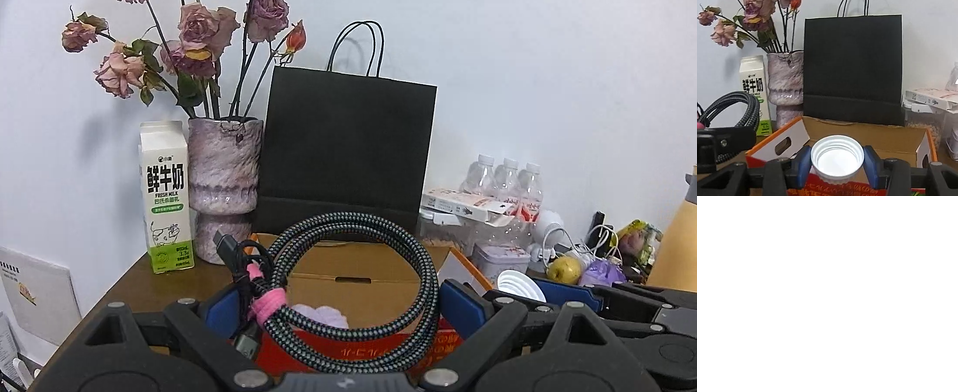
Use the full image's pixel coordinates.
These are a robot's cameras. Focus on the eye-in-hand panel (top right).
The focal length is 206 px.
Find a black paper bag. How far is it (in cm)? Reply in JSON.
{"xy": [851, 71], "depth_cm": 48.4}
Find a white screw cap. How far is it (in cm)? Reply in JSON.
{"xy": [837, 155], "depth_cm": 13.2}
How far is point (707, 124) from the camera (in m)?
0.19
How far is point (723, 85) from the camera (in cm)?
80.5
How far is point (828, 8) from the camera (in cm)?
57.3
